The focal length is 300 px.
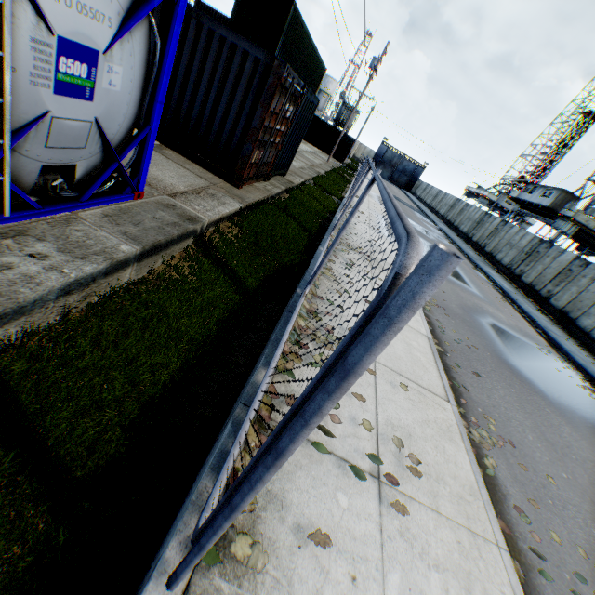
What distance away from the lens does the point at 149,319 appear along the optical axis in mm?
3902

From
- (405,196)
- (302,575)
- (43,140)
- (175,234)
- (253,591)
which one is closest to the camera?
(253,591)

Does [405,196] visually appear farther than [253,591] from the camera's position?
Yes

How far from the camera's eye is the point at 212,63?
6949 millimetres

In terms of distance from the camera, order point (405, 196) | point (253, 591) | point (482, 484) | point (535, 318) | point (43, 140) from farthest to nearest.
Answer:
point (405, 196) > point (535, 318) > point (482, 484) > point (43, 140) > point (253, 591)

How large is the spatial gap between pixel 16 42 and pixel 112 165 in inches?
67.6

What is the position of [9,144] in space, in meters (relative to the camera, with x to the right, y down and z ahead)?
(-2.66, -1.41, 2.75)

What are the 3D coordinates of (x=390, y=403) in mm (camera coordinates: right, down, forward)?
(1211, 1368, 3857)

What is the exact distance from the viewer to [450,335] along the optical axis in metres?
7.52

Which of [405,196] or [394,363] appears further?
[405,196]

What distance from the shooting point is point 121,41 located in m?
3.30

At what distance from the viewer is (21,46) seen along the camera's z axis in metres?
2.49

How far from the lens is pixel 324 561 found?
2086mm

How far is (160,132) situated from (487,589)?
1012cm

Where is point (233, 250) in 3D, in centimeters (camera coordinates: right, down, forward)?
(-125, -92, 583)

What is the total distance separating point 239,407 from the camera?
8.98ft

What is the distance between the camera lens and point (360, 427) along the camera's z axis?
10.7 feet

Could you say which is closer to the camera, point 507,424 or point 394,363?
point 394,363

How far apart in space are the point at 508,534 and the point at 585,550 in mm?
1377

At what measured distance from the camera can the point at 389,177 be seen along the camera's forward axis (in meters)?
67.1

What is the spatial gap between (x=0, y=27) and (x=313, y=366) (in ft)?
13.4

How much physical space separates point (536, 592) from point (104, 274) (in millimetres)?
5638

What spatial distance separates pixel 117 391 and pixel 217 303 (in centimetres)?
216
